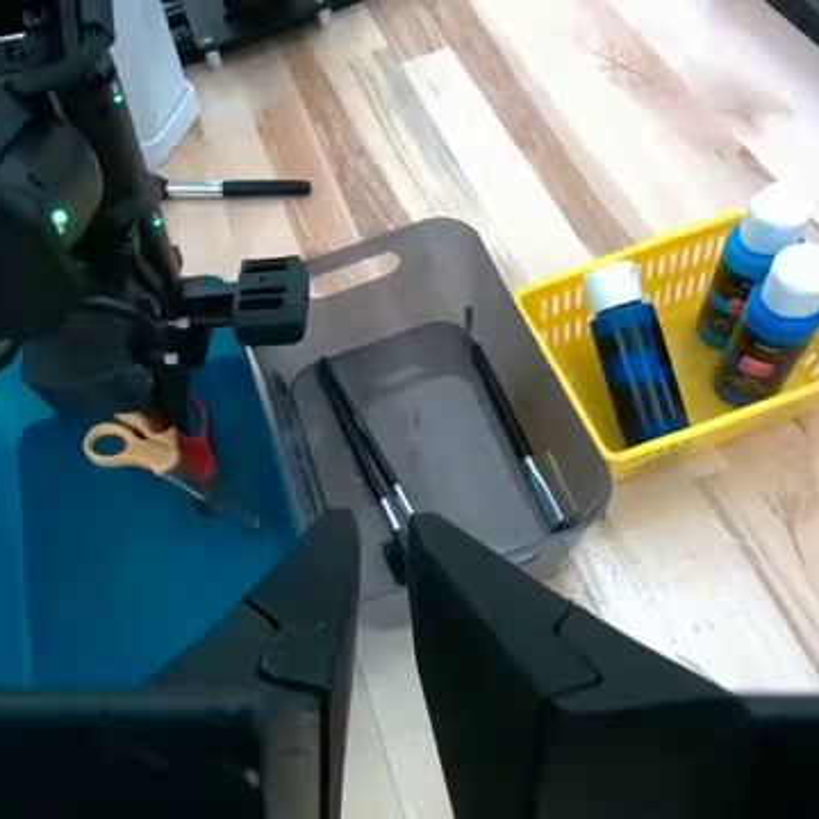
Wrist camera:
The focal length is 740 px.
If a conveyor moved the blue bottle near x=629, y=342 sideways until it reached the gripper, would it carry the blue bottle near x=629, y=342 right or left in the camera image? -> left
Swinging the camera right or left would put the blue bottle near x=629, y=342 farther from the centre of view. Which is it? -> left
